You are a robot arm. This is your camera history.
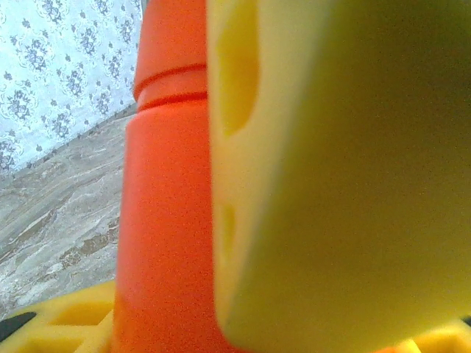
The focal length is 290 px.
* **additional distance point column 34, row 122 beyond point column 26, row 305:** 19.1 cm.
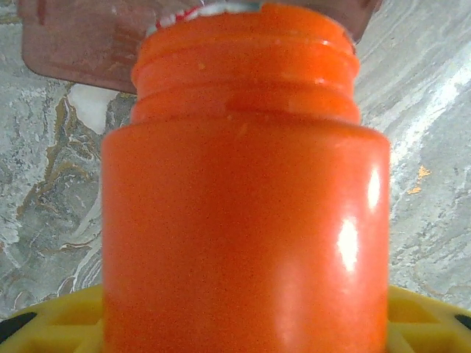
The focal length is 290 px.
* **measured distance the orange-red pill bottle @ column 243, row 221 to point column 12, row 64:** 11.7 cm.
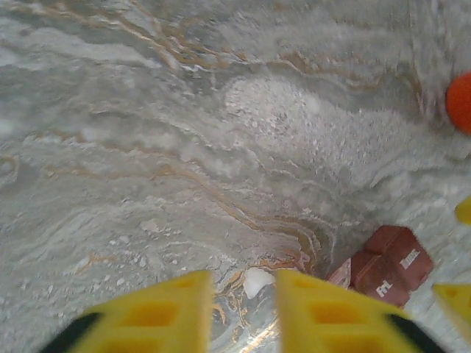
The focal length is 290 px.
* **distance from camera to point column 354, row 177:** 21.2 cm.
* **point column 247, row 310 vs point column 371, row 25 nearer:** Point column 247, row 310.
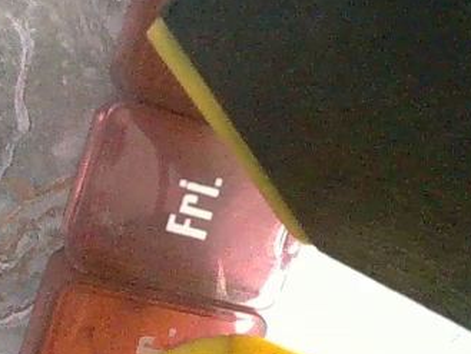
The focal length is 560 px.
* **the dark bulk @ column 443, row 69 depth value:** 3.4 cm.
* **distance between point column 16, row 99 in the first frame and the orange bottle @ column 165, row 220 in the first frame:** 55.7 cm.
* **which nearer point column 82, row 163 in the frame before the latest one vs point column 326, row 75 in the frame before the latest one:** Point column 82, row 163 in the frame before the latest one.
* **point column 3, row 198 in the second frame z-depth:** 12.8 cm.
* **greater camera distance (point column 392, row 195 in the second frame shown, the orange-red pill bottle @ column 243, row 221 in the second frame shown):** Point column 392, row 195 in the second frame shown.
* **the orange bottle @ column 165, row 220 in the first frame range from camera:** 4.7 cm.
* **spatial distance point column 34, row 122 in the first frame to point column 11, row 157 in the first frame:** 7.1 cm.
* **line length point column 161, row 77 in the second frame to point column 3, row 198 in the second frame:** 12.0 cm.
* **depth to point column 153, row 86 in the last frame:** 8.8 cm.
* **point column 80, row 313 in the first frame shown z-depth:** 6.7 cm.
